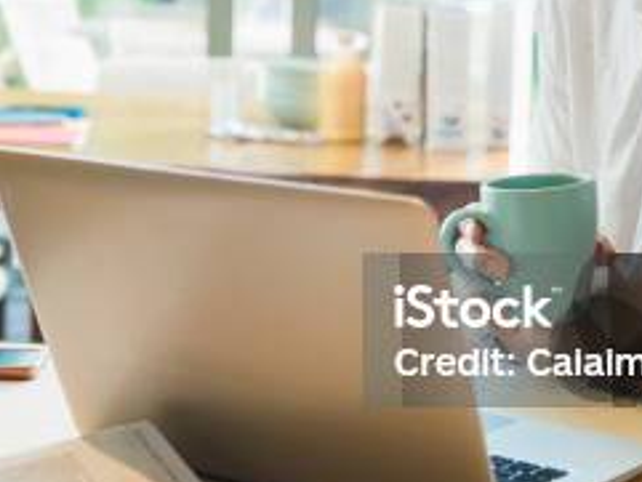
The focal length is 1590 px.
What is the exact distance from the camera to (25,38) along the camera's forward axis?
5086 mm

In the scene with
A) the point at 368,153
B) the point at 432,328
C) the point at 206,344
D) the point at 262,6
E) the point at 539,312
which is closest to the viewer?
the point at 432,328

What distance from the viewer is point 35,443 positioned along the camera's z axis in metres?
1.03

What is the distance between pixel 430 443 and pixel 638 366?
416 millimetres

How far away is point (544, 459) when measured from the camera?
99 centimetres

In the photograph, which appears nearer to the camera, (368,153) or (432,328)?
(432,328)

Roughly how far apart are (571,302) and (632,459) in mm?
159

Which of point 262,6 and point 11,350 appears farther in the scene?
point 262,6

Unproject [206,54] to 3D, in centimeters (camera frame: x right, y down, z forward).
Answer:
(-38, -62, 526)

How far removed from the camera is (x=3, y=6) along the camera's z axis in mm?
5137

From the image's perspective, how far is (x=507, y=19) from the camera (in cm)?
279

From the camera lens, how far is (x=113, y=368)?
3.16ft

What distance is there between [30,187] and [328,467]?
0.23 meters

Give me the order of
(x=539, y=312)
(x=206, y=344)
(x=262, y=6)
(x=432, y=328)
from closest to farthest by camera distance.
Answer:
(x=432, y=328) < (x=206, y=344) < (x=539, y=312) < (x=262, y=6)

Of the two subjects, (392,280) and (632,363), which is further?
(632,363)

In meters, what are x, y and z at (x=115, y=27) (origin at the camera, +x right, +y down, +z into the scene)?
(-0.69, -0.72, 5.30)

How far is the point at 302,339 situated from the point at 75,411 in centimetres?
23

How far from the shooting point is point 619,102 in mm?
1483

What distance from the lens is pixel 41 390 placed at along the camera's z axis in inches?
45.3

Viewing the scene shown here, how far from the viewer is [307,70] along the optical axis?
2902 mm

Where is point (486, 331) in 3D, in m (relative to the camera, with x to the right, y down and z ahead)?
(0.12, 0.07, 1.21)

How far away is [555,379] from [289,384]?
37cm

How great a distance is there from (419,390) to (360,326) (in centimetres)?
4
